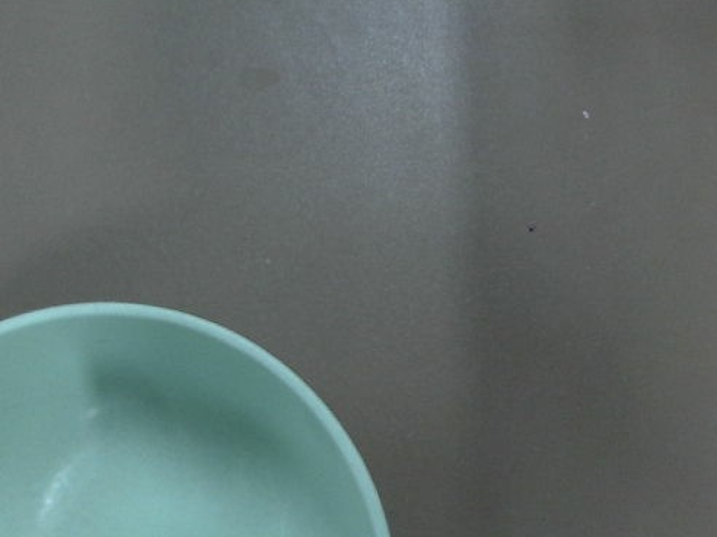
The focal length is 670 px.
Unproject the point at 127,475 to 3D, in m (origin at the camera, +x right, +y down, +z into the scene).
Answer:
(-0.068, 0.061, 0.200)

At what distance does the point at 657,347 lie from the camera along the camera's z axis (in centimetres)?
21.6

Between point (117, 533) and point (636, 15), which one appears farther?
point (636, 15)

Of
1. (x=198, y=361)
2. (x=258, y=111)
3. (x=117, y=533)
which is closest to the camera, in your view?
(x=198, y=361)

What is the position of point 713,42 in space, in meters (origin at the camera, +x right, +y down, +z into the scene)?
(0.122, -0.078, 0.231)

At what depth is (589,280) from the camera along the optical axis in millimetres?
218

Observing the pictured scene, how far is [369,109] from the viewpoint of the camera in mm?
225

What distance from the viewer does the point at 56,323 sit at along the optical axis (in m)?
0.159

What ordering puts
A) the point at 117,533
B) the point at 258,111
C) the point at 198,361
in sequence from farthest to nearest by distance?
1. the point at 258,111
2. the point at 117,533
3. the point at 198,361

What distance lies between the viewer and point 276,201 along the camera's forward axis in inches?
8.64

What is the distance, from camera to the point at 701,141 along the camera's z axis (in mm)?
226

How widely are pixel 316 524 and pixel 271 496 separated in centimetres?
1.7

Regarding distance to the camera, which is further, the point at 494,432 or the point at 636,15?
the point at 636,15

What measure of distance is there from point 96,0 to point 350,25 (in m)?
0.087

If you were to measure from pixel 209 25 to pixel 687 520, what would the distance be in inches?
8.71

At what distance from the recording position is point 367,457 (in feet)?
0.685

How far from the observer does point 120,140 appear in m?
0.221

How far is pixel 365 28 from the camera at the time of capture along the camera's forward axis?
0.750 ft

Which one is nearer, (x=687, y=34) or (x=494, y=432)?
(x=494, y=432)

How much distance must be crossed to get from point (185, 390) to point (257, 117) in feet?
0.303

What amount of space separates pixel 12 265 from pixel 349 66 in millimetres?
128

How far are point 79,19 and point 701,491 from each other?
253 millimetres

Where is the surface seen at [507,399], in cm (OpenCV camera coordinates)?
(4.7, 4.1, 21.2)
